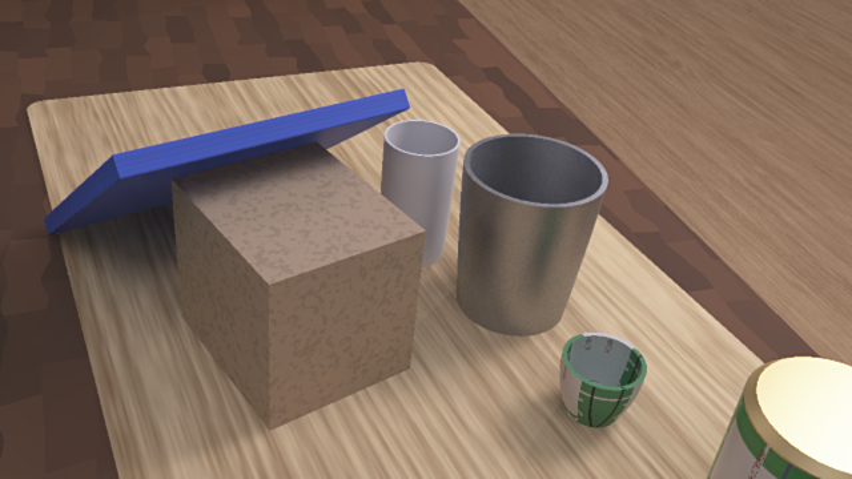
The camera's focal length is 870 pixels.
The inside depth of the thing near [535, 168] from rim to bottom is 9.8 cm.
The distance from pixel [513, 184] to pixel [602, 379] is 13.9 cm.
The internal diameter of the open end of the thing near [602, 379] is 4.1 cm.
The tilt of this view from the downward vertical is 56 deg.
